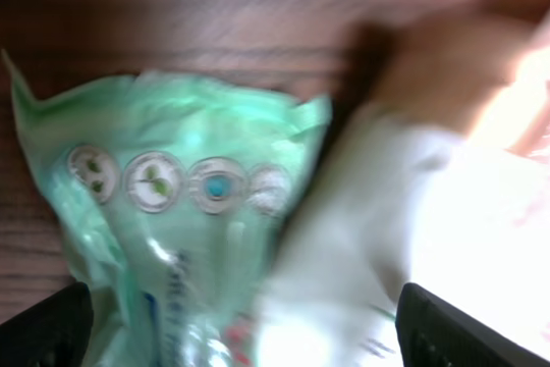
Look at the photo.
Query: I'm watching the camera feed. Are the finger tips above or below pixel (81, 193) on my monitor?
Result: Below
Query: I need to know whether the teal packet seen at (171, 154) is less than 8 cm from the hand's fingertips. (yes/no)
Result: Yes
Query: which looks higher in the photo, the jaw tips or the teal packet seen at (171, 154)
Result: The teal packet seen at (171, 154)
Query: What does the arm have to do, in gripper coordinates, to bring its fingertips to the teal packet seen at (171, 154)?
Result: 1.6 cm left; 4.3 cm up; 0.7 cm forward
